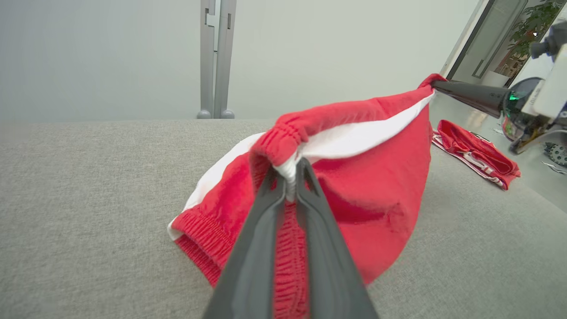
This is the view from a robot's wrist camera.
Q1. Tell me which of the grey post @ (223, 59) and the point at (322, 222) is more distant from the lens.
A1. The grey post @ (223, 59)

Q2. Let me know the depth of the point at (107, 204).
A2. About 18.1 centimeters

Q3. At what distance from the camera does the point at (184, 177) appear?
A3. About 22.6 centimeters

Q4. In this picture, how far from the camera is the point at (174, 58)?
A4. About 53.2 centimeters

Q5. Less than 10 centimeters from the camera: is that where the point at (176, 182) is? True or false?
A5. False

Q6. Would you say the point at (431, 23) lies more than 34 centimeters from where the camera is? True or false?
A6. True

